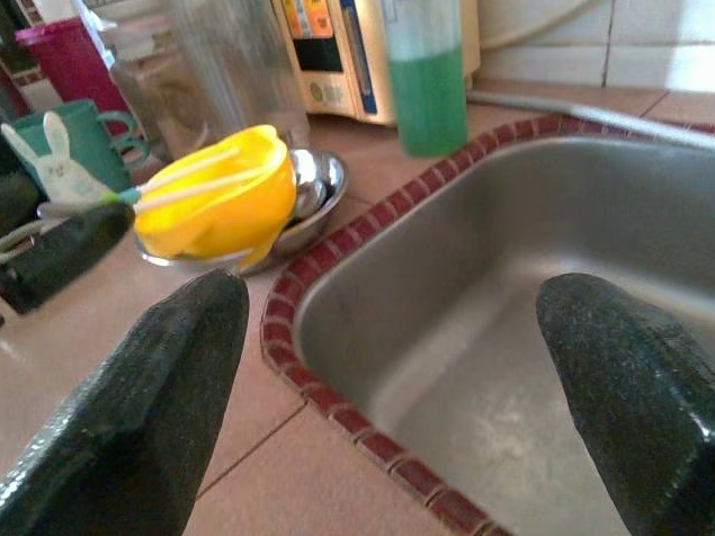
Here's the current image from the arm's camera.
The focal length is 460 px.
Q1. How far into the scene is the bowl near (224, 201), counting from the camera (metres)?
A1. 0.27 metres

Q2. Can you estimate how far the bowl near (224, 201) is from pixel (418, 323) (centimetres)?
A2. 20 centimetres

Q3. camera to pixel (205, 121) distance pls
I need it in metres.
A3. 0.46 metres

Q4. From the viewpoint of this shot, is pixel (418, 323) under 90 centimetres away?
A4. yes

